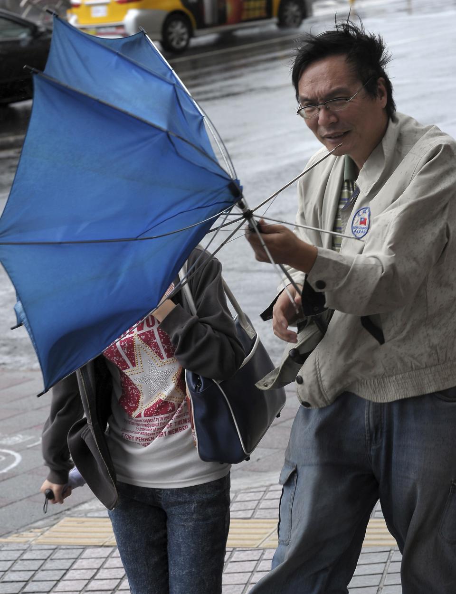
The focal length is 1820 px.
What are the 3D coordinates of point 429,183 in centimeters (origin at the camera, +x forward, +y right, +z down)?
(471, 52, -29)

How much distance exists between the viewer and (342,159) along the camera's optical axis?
544cm

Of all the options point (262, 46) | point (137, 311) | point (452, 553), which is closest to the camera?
point (137, 311)

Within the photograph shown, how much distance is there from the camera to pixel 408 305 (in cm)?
493

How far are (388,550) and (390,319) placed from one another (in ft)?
9.18

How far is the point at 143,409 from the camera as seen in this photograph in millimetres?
5512

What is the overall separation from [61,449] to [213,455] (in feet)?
2.92

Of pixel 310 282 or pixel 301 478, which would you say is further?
pixel 301 478

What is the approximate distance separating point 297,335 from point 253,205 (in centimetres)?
1298

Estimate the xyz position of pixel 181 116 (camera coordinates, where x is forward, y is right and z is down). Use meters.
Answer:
(4.39, -0.11, -0.44)

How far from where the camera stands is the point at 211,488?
5477 mm

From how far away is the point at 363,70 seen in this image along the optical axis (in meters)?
4.91

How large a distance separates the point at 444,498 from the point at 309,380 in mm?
548

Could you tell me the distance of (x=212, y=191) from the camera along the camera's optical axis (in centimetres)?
404

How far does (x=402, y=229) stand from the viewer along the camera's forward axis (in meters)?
4.61

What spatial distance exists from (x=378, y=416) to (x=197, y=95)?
26104 millimetres

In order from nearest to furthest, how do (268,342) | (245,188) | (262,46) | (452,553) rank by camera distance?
(452,553)
(268,342)
(245,188)
(262,46)

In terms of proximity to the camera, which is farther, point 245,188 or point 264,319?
point 245,188

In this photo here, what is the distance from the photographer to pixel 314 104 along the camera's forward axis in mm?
4926

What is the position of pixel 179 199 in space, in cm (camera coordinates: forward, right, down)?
(409, -11, -22)

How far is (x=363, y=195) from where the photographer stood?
5.02 m

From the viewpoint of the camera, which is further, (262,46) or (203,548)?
(262,46)

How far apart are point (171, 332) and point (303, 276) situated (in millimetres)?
535
